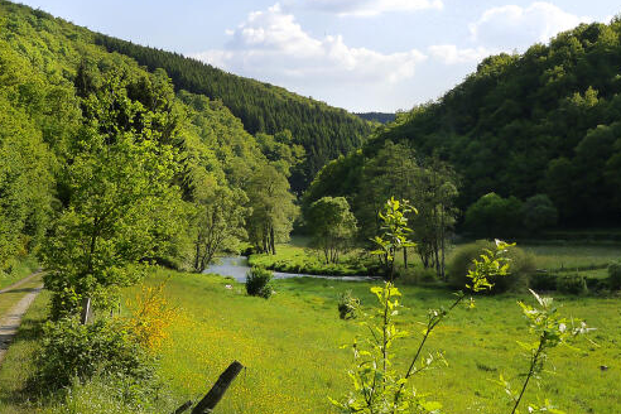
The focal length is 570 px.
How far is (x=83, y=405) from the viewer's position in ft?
40.7

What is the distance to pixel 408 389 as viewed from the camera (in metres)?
4.28

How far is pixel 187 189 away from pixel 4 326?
103ft

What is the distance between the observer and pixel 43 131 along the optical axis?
252ft

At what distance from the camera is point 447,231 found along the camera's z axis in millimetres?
67936

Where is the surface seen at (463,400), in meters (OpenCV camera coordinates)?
(5.29, 6.45, 19.28)

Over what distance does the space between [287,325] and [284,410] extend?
18983 mm

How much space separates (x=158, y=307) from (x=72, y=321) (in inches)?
263

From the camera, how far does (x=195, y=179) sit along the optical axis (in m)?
54.5

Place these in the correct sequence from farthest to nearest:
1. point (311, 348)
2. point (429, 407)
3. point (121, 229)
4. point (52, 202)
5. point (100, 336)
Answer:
1. point (52, 202)
2. point (311, 348)
3. point (121, 229)
4. point (100, 336)
5. point (429, 407)

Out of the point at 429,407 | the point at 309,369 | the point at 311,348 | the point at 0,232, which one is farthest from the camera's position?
the point at 0,232

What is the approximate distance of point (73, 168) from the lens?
1889 centimetres

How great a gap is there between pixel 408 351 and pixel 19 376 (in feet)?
57.0

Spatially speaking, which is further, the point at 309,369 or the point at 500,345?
the point at 500,345

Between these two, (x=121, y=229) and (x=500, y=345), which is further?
(x=500, y=345)

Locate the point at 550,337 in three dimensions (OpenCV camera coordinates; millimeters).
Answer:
(1690, 908, 3848)

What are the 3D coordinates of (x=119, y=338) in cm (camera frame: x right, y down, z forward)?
(-461, 325, 1613)

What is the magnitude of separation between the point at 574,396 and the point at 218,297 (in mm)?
26095

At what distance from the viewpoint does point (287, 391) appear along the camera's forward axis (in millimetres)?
18741

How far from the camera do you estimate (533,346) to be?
3881mm

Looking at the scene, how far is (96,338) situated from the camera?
613 inches

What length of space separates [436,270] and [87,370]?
54536 mm

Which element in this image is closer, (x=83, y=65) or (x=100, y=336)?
(x=100, y=336)
